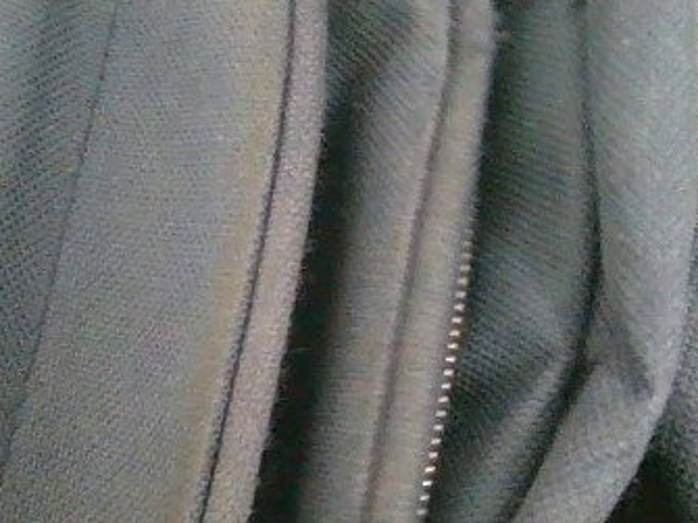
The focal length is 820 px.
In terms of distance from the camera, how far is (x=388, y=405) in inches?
3.22

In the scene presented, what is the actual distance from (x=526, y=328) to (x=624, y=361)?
0.035 ft

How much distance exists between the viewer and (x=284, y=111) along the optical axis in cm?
8.8

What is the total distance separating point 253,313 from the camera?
8.3 cm

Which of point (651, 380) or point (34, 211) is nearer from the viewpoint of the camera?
point (651, 380)

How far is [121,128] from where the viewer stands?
104 millimetres

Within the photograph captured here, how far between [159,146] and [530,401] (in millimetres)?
52

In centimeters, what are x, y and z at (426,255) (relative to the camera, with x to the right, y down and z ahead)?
(0.8, -0.1, 8.5)

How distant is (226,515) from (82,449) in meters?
0.03

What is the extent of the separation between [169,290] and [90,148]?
0.03 meters

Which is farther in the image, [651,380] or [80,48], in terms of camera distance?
[80,48]

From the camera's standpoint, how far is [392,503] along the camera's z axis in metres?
0.08

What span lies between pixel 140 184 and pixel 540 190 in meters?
0.05

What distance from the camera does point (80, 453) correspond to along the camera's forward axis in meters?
0.10

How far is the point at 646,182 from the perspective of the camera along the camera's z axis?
0.283 feet

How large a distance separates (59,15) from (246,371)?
60mm

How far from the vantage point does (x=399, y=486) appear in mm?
79

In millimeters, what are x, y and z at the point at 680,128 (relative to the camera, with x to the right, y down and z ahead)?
(34, -14, 89)

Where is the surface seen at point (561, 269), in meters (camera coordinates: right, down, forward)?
(0.023, 0.001, 0.090)

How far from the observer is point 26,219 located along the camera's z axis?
0.11 m
